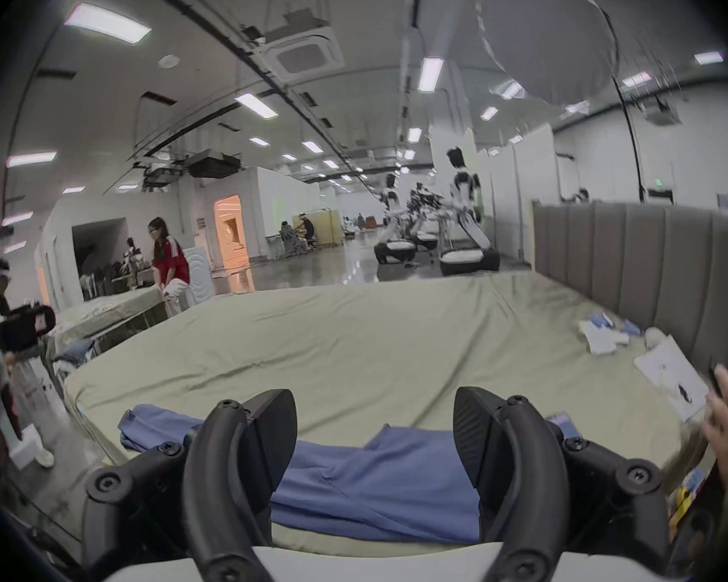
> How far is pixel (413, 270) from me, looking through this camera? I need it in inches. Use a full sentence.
Looking through the camera, pixel (413, 270) is about 141.3 in away.
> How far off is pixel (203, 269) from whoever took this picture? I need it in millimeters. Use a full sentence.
Relative to the camera, pixel (203, 269) sits at a depth of 2734 mm.
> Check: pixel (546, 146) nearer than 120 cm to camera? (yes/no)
No.
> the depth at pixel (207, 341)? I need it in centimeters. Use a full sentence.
Relative to the camera, pixel (207, 341) sits at a depth of 72.0 cm.
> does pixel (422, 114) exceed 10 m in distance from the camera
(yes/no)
No.
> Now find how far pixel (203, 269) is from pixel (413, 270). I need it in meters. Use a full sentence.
The distance separating pixel (413, 270) and pixel (203, 269) is roughly 3.005 m.
